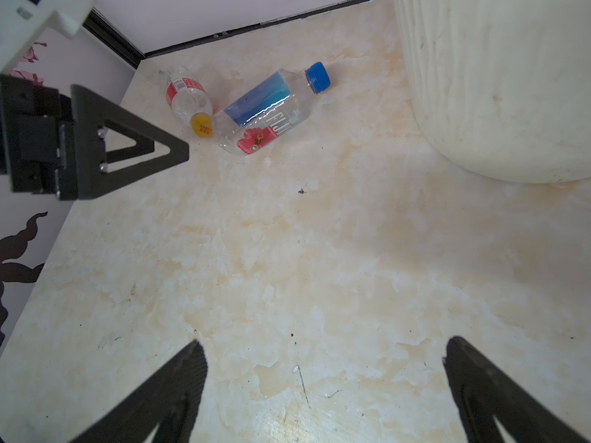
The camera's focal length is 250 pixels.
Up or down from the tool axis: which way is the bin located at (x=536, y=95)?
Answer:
Up.
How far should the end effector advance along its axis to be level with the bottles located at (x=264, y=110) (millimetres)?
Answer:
Approximately 283 millimeters.
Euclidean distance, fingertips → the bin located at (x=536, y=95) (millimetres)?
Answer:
Approximately 162 millimeters.
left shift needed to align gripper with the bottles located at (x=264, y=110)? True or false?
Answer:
True.
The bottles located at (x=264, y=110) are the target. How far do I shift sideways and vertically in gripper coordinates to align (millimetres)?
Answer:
Left 84 millimeters, up 54 millimeters.
